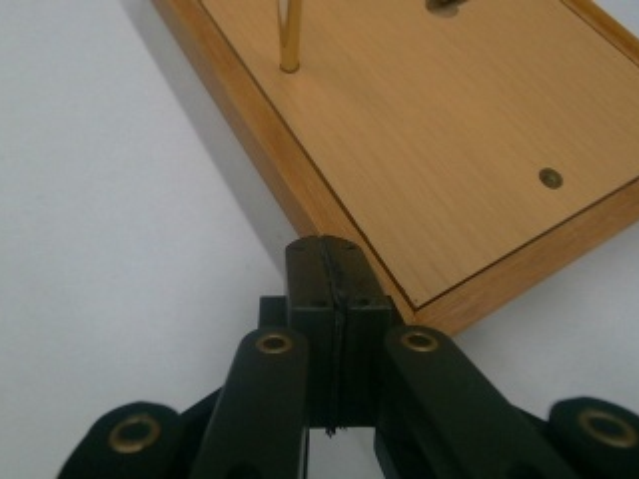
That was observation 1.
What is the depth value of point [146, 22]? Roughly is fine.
16 centimeters
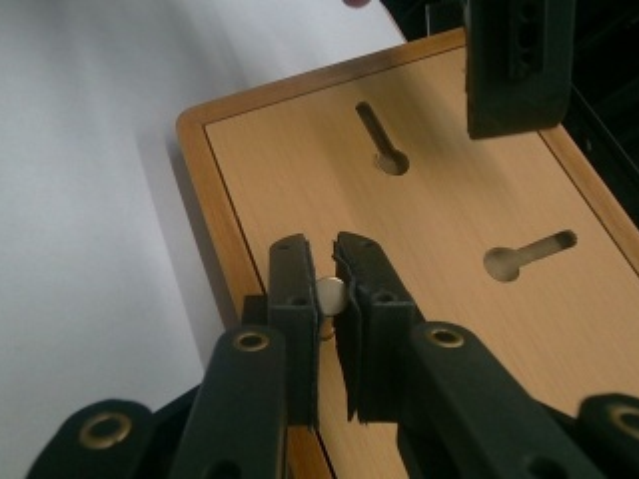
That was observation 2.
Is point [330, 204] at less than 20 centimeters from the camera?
yes
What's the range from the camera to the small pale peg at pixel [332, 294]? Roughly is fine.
8 centimeters
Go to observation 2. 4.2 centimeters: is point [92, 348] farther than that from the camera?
yes
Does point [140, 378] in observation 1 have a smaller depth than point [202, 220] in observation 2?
yes
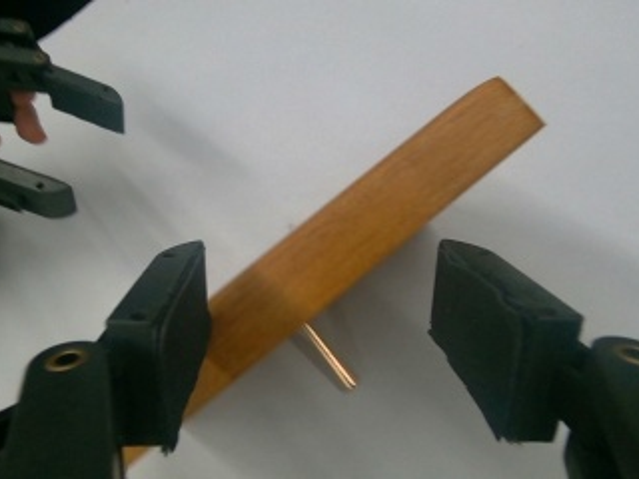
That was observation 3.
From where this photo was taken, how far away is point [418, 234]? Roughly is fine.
23 centimeters
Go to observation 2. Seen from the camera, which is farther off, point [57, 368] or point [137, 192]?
point [137, 192]
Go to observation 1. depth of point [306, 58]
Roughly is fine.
13 centimeters
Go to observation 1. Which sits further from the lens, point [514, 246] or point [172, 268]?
point [172, 268]
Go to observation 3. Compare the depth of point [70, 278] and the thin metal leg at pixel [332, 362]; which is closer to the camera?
the thin metal leg at pixel [332, 362]
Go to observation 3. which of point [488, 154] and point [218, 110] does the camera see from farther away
point [218, 110]
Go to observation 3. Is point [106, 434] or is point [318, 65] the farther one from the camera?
point [318, 65]
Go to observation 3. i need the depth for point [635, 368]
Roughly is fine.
6 centimeters
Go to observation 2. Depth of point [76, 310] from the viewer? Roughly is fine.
10 centimeters
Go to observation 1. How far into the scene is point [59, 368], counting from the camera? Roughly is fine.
11 centimeters
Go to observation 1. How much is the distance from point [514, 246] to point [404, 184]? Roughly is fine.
3 centimeters
